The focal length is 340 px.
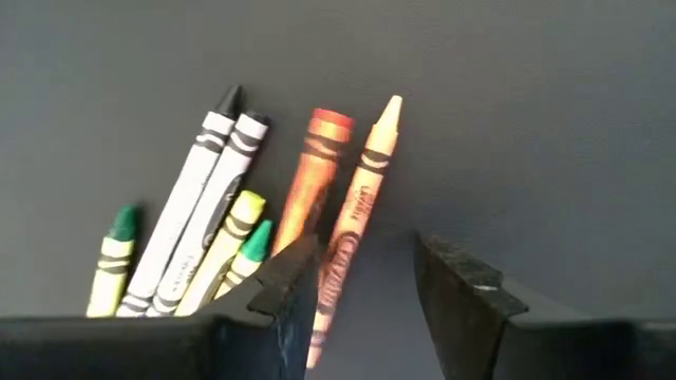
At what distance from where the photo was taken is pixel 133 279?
11.5 cm

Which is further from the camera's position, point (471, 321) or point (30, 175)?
point (30, 175)

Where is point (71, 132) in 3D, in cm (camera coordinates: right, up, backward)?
(-9.2, 1.9, -11.8)

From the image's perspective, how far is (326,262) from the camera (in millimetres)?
111

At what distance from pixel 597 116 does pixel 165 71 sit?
0.454 feet

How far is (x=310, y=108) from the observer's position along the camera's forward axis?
11.1 cm

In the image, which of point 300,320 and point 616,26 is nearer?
point 300,320

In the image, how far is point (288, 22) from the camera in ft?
0.36

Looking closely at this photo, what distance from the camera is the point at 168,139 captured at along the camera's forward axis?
116 millimetres

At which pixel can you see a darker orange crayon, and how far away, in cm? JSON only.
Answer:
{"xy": [314, 179], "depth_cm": 10.5}

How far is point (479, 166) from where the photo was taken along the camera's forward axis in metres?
0.11

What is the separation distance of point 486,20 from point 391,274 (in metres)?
0.09

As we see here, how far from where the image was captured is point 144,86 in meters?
0.11

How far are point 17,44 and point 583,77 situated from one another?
0.605ft

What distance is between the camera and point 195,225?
0.365 ft

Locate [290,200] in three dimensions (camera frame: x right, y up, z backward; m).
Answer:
(-0.014, -0.004, -0.108)

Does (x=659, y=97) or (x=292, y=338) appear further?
(x=659, y=97)
